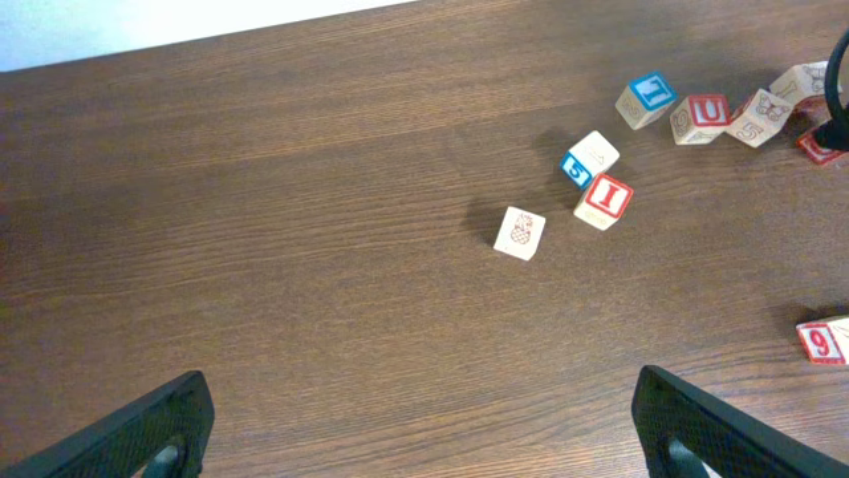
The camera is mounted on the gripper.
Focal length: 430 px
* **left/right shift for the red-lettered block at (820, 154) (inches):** right: 13
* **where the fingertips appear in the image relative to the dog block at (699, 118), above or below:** below
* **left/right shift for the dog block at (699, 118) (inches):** right: 9
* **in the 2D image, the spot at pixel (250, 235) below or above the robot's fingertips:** above
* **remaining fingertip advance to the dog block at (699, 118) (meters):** 0.29
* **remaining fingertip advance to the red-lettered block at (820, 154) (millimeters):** 291
